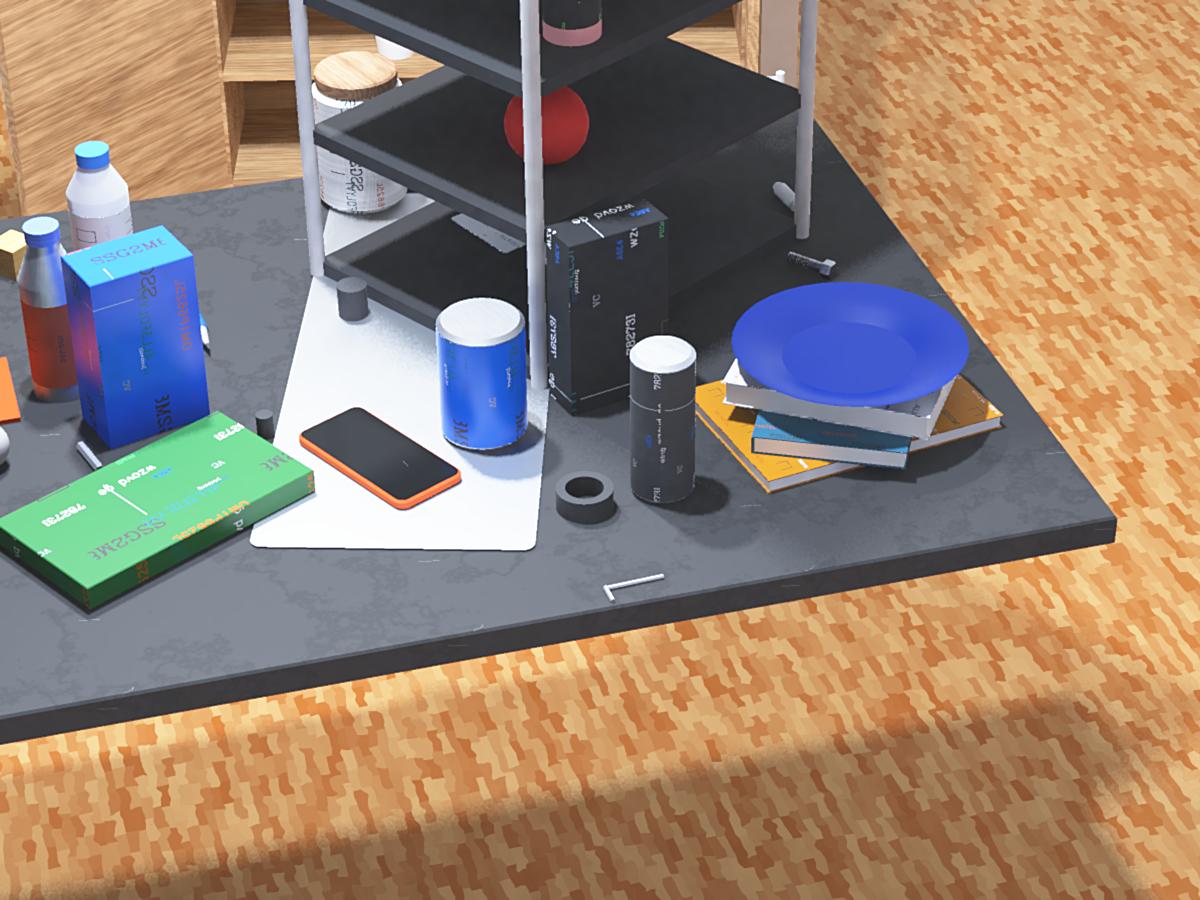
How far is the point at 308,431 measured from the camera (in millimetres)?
2334

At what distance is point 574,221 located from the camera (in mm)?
2308

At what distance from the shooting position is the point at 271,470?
226.3cm

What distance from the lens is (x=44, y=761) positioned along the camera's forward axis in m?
3.278

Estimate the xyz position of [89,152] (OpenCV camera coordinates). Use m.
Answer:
(-0.460, -0.268, 2.484)

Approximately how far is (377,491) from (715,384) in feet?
1.052

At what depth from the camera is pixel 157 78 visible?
153.02 inches

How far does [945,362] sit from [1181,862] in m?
1.034

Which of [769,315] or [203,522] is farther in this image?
[769,315]

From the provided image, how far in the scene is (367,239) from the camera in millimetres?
2593

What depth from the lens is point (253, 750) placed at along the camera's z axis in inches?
129.57

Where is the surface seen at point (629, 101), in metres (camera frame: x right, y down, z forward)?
(0.027, -0.319, 2.523)

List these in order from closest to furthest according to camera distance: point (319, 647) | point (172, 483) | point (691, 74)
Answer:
point (319, 647) < point (172, 483) < point (691, 74)

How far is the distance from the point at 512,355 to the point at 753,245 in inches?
15.19

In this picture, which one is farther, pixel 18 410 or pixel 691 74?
pixel 691 74

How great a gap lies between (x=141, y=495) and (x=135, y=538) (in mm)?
60

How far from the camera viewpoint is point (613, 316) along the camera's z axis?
233.5 centimetres
